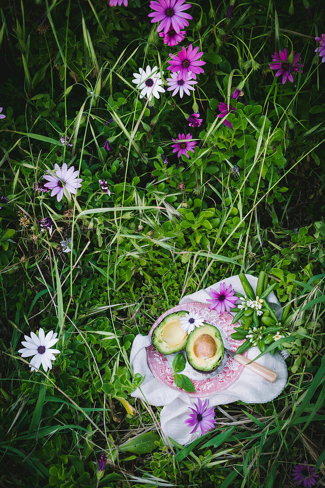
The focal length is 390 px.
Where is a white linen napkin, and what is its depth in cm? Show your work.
Location: (233, 393)
Edge pixels: (151, 404), (280, 313)
Apparent size = √((280 − 151)² + (404 − 313)²) = 158 px
Physical size ≈ 32.2 cm
Distance from the camera = focal length × physical size / apparent size = 390 × 32.2 / 158 = 79.5 cm
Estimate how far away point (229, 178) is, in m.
0.826
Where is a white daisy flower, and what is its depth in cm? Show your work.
Location: (40, 349)
Edge pixels: (34, 370), (42, 328)
Apparent size = √((42 − 34)² + (370 − 328)²) = 43 px
Physical size ≈ 8.1 cm
Distance from the camera = focal length × physical size / apparent size = 390 × 8.1 / 43 = 73.5 cm
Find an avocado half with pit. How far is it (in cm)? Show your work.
Location: (205, 348)
Edge pixels: (204, 372), (205, 323)
Apparent size = √((205 − 204)² + (372 − 323)²) = 49 px
Physical size ≈ 9.9 cm
Distance from the camera = focal length × physical size / apparent size = 390 × 9.9 / 49 = 78.8 cm
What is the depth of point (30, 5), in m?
0.693
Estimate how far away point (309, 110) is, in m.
0.815
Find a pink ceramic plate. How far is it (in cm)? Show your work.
Location: (197, 377)
Edge pixels: (158, 379), (237, 324)
Apparent size = √((237 − 158)² + (379 − 324)²) = 96 px
Physical size ≈ 20.5 cm
Distance from the camera = focal length × physical size / apparent size = 390 × 20.5 / 96 = 83.3 cm
